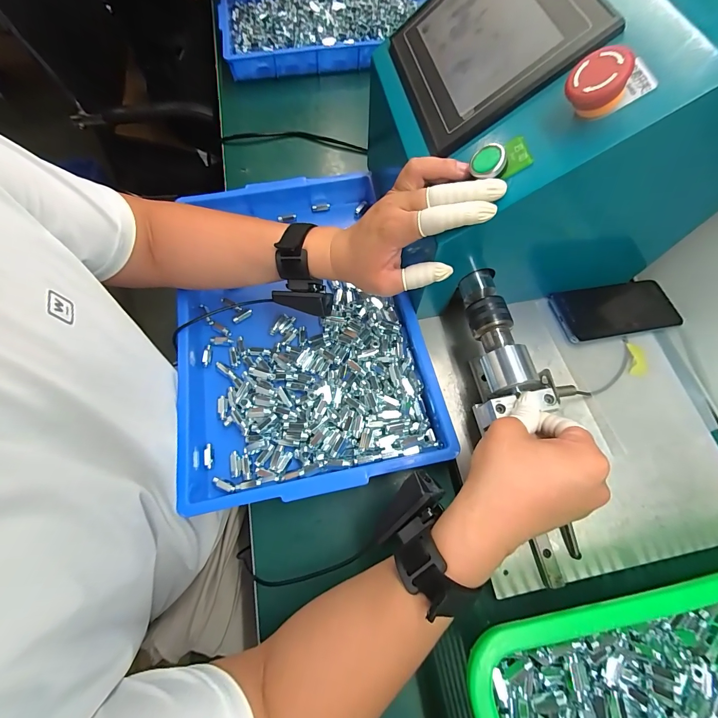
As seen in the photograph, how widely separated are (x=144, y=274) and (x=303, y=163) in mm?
363

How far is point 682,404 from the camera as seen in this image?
15.44 inches

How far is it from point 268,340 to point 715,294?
53.9cm

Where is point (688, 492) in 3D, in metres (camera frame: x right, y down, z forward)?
(0.346, 0.141, 0.353)

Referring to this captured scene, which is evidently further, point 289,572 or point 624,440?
point 624,440

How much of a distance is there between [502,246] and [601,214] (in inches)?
4.80

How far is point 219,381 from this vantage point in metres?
0.417

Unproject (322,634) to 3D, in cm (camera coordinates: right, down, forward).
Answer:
(-2.8, 20.9, 25.6)

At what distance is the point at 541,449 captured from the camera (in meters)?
0.239

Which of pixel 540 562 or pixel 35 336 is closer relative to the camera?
pixel 35 336

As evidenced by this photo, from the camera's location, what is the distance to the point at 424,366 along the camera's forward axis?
406 mm

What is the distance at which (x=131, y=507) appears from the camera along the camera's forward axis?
251mm

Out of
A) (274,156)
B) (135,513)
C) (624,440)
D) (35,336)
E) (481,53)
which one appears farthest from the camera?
(274,156)

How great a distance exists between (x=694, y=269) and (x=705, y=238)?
0.037 metres

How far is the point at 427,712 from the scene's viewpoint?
1.038 ft

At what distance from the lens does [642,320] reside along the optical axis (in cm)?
41.9

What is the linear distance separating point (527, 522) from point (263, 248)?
13.40 inches

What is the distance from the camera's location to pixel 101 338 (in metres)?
0.273

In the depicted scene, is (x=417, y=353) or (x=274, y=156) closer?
(x=417, y=353)

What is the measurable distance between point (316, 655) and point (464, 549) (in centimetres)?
13.6

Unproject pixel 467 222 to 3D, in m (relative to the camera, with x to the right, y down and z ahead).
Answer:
(0.090, -0.113, 0.277)

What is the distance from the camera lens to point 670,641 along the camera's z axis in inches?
11.96

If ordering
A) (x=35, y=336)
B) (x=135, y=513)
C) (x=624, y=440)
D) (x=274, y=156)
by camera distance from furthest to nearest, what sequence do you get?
(x=274, y=156) > (x=624, y=440) > (x=135, y=513) > (x=35, y=336)
